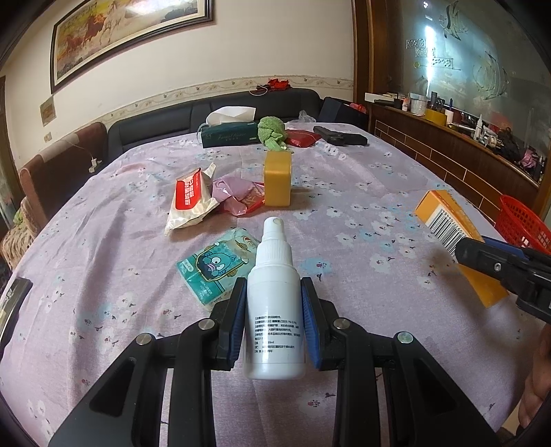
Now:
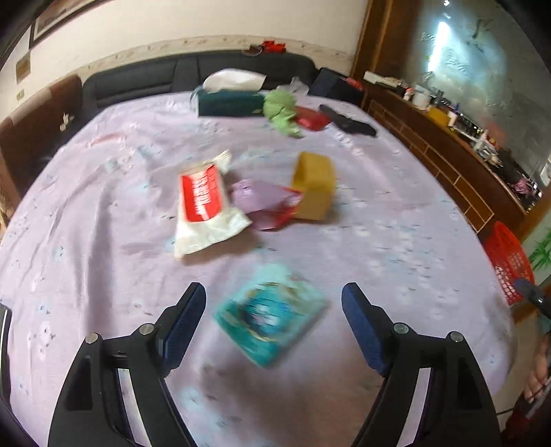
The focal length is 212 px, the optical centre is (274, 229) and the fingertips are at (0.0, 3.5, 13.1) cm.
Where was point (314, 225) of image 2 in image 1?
[285, 211]
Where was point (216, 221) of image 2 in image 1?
[197, 208]
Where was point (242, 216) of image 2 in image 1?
[214, 202]
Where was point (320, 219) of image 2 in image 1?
[289, 205]
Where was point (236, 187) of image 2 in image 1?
[213, 184]
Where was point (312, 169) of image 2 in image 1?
[271, 160]
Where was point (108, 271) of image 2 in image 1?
[116, 250]
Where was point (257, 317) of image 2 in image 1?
[209, 265]
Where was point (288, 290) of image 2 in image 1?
[238, 245]
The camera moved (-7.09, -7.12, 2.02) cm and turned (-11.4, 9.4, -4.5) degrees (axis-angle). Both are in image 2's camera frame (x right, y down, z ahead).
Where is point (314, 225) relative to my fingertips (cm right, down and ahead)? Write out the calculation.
In image 1: (285, 211)
Lens distortion: small
Corrected for the turn = (285, 211) rotated by (11.4, -9.4, 4.5) degrees = (253, 167)
Shift in x = 253 − 314 = -61 px
Pixels from centre = 253 − 274 = -21 px
Depth = (focal length × move right − pixels from centre × move ahead) / shift = (212 × (-7.09) − (-21) × 2.02) / (-61) = (-1503.08 − (-42.42)) / (-61) = -1460.66 / (-61) = 23.9 cm
Right of the camera = (x − centre x) × depth / focal length = (314 − 274) × 23.9 / 212 = 4.5 cm
Down from the camera = (y − centre y) × depth / focal length = (225 − 229) × 23.9 / 212 = -0.5 cm
Offset = (right, down, depth) − fingertips = (4.5, -0.5, 23.9) − (0.0, 3.5, 13.1) = (4.5, -4.0, 10.8) cm
Between the fingers? no
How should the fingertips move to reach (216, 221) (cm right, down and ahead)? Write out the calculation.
In image 1: (197, 208)
Lens distortion: small
Corrected for the turn = (197, 208) rotated by (11.4, -9.4, 4.5) degrees = (154, 152)
Shift in y = 152 − 221 = -69 px
Pixels from centre = 152 − 229 = -77 px
Depth = (focal length × move down − pixels from centre × move ahead) / shift = (212 × (-7.12) − (-77) × 2.02) / (-69) = (-1509.44 − (-155.54)) / (-69) = -1353.9 / (-69) = 19.6 cm
Right of the camera = (x − centre x) × depth / focal length = (216 − 274) × 19.6 / 212 = -5.4 cm
Down from the camera = (y − centre y) × depth / focal length = (221 − 229) × 19.6 / 212 = -0.7 cm
Offset = (right, down, depth) − fingertips = (-5.4, -0.7, 19.6) − (0.0, 3.5, 13.1) = (-5.4, -4.2, 6.5) cm
Between the fingers? no
